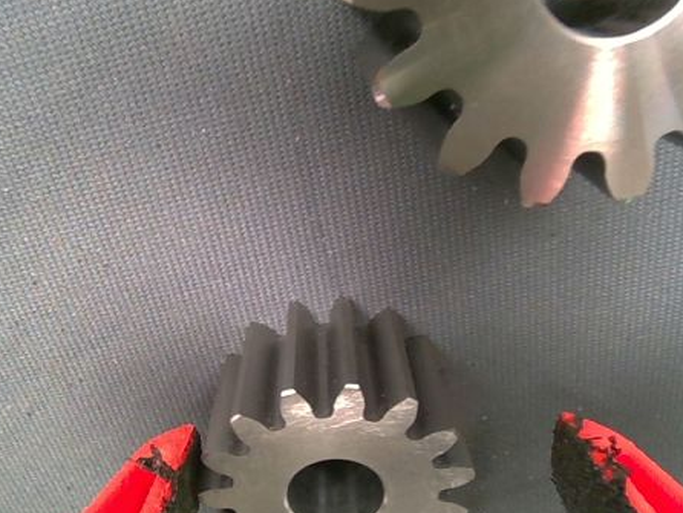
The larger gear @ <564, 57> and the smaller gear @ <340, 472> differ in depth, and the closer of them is the larger gear.
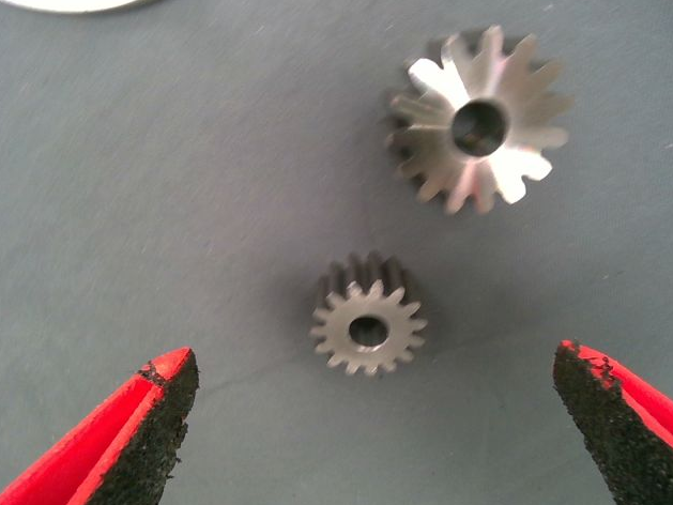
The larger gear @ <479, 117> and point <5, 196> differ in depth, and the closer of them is the larger gear @ <479, 117>.
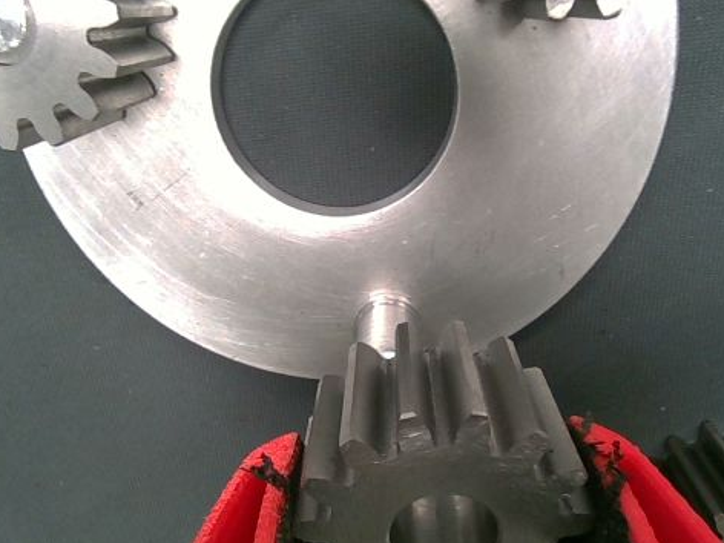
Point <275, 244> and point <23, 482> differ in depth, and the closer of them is point <275, 244>.
